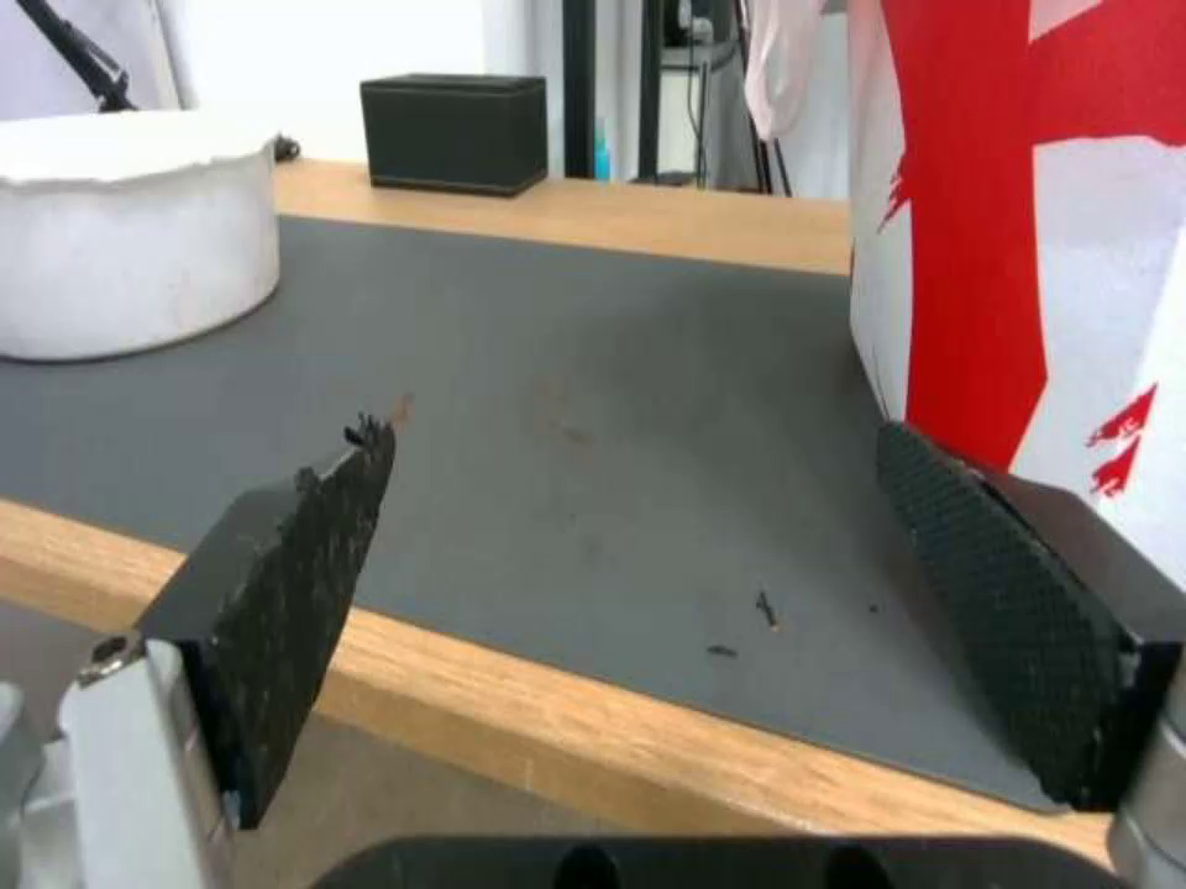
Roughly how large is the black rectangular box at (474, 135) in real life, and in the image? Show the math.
Real size ≈ 22.5 cm
Opposite edges: (366, 132), (546, 137)
Apparent size = √((546 − 366)² + (137 − 132)²) = 180 px
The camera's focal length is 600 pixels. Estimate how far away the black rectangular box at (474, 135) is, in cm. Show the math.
Distance from the camera = focal length × real size ÷ apparent size = 600 × 22.5 ÷ 180 = 75.0 cm
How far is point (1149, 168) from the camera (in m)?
0.136
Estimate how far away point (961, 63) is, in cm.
17.6
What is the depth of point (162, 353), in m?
0.409
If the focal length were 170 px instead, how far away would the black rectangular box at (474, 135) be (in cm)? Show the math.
Distance from the camera = focal length × real size ÷ apparent size = 170 × 22.5 ÷ 180 = 21.2 cm
